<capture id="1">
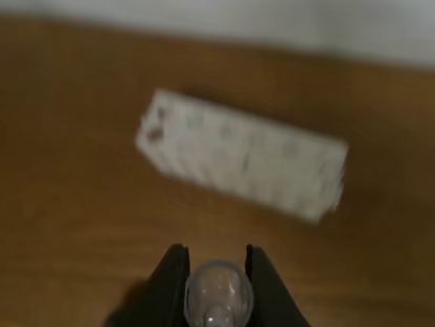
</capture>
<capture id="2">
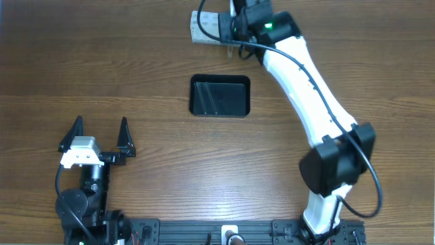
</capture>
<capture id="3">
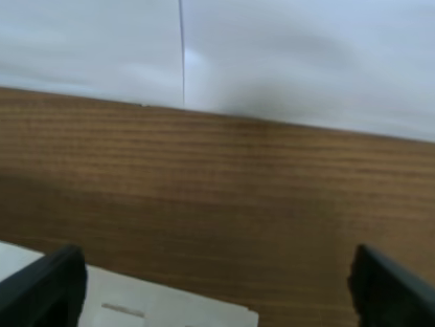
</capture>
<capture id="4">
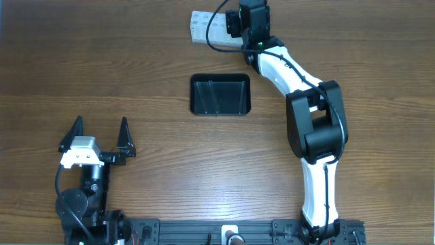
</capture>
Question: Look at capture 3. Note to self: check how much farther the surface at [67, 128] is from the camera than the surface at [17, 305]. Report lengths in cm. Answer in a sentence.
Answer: Measured from the camera, the surface at [67, 128] sits behind the surface at [17, 305] by 20.4 cm.

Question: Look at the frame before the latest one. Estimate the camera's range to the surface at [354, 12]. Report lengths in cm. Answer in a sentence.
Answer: The surface at [354, 12] appears at a camera distance of 19.7 cm.

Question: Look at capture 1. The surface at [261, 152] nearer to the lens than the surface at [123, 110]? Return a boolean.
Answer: True

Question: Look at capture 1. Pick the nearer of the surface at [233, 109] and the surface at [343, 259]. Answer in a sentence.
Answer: Of the surface at [233, 109] and the surface at [343, 259], the one in front from the camera's view is the surface at [343, 259].

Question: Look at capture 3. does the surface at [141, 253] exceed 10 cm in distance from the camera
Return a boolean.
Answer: True

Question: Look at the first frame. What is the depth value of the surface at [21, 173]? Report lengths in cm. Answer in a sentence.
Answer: The surface at [21, 173] lies at roughly 43.8 cm from the camera.

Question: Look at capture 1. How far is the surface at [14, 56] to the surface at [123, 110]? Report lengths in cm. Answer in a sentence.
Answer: The vector from the surface at [14, 56] to the surface at [123, 110] has a length of 21.3 cm.

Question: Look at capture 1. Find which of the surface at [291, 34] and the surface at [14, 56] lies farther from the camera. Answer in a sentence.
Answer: Comparing how far the surface at [291, 34] and the surface at [14, 56] are from the camera, the farther is the surface at [14, 56].

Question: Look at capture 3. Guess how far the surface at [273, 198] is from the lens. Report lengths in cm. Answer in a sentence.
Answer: The camera's distance to the surface at [273, 198] comes out to 24.7 cm.

